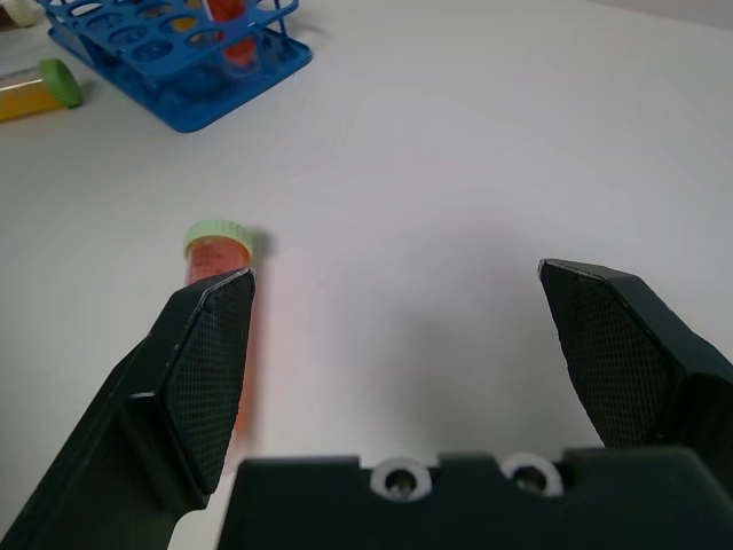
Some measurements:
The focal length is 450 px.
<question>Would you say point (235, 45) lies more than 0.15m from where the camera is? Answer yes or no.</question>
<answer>Yes</answer>
